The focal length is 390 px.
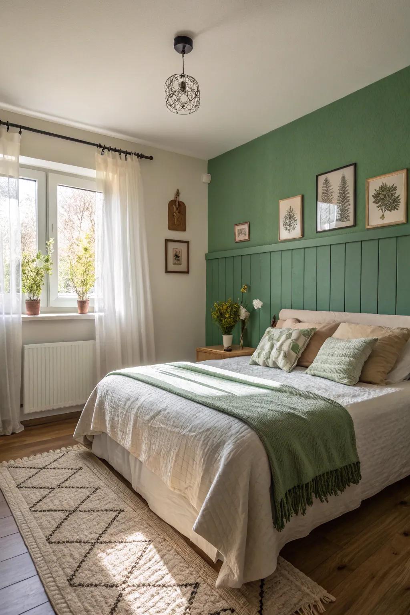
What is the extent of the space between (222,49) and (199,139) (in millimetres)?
1488

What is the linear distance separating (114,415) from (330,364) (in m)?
1.37

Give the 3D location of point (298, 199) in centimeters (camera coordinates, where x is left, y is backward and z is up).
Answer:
(-85, -350, 98)

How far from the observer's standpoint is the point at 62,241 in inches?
151

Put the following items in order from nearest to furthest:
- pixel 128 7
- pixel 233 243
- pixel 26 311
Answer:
pixel 128 7
pixel 26 311
pixel 233 243

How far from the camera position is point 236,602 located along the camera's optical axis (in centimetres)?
143

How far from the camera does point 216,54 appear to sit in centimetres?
256

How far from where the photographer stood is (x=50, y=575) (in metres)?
1.57

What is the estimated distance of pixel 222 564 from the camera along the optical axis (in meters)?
1.62

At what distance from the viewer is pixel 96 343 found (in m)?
3.67

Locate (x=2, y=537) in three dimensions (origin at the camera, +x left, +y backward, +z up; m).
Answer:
(0.96, -1.83, -1.09)

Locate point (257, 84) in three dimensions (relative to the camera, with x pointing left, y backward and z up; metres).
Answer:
(-0.40, -2.92, 1.69)

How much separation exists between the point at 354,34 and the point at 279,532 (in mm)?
2744

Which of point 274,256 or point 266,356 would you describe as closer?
point 266,356

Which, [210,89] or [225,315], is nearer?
[210,89]

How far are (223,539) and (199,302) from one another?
3317mm

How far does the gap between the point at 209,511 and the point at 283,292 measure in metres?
2.52

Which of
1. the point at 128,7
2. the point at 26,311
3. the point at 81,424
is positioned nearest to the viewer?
the point at 128,7

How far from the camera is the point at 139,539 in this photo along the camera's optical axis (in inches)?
71.0

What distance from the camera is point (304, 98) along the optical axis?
3.15 m

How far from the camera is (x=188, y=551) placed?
1.71m

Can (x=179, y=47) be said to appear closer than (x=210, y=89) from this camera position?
Yes

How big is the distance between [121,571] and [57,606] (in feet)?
0.87
